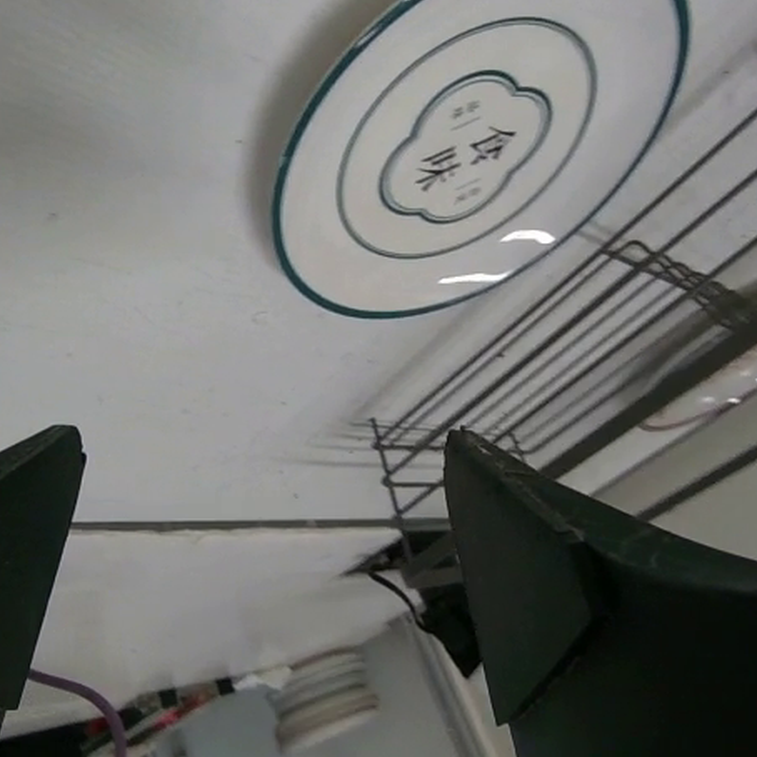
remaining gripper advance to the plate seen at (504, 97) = 17.1 cm
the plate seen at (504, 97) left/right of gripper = right
